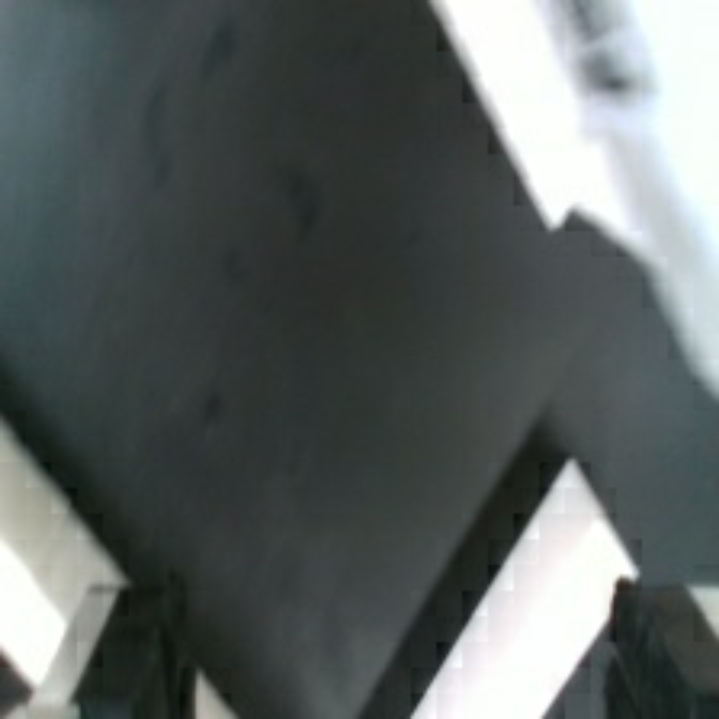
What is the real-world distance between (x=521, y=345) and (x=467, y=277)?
0.027m

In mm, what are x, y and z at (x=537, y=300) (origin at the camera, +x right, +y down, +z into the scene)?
(66, -11, 193)

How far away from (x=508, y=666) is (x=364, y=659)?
6.0 centimetres

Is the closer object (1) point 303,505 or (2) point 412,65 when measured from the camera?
(2) point 412,65

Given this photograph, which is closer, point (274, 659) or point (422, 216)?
point (422, 216)

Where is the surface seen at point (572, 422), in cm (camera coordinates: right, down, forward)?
(8.4, 1.5, 20.5)

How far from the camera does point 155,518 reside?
19.9 cm

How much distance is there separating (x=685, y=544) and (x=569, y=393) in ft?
0.232

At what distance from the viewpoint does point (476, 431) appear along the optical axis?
199 millimetres

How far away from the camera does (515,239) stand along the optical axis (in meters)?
0.187

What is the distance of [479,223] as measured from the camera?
18.5 centimetres

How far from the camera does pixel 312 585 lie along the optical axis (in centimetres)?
20.8

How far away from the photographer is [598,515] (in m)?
0.203

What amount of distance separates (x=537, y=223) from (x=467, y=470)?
60 mm

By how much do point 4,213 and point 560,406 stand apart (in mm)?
209

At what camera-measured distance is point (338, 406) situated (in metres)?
0.195

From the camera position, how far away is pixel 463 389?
0.196 meters

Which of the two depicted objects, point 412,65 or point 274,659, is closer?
point 412,65

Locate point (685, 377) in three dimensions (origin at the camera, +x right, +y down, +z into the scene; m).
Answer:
(0.130, 0.005, 0.207)

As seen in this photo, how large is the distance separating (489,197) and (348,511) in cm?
8.7

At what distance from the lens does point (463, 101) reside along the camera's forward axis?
178 mm
